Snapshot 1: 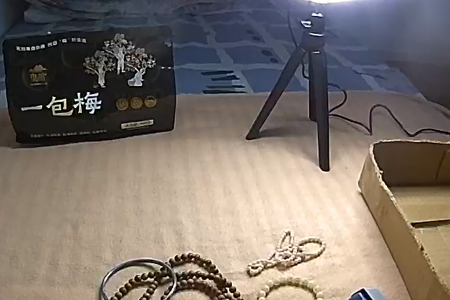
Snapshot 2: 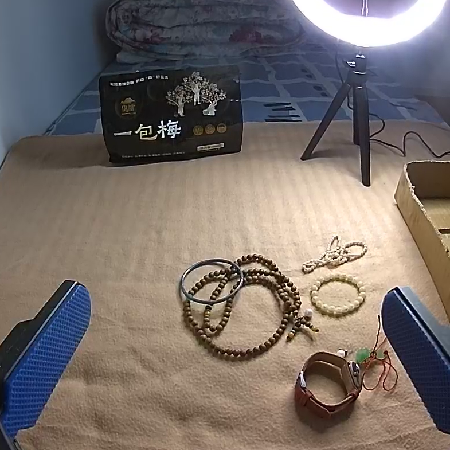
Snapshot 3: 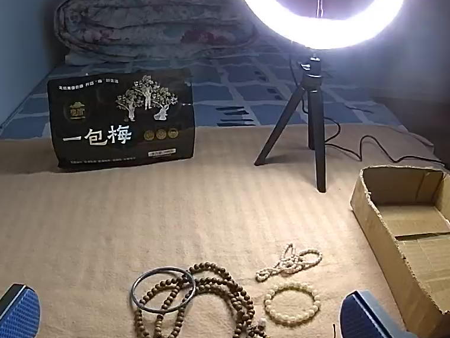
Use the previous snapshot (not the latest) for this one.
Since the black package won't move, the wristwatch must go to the left in the image to meet it.
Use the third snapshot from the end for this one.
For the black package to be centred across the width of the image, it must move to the right.
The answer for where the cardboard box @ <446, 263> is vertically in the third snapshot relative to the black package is down.
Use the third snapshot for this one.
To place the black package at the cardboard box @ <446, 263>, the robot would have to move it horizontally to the right in the image.
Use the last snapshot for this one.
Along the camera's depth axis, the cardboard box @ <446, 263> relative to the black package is closer.
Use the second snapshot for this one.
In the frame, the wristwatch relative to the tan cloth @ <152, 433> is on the right.
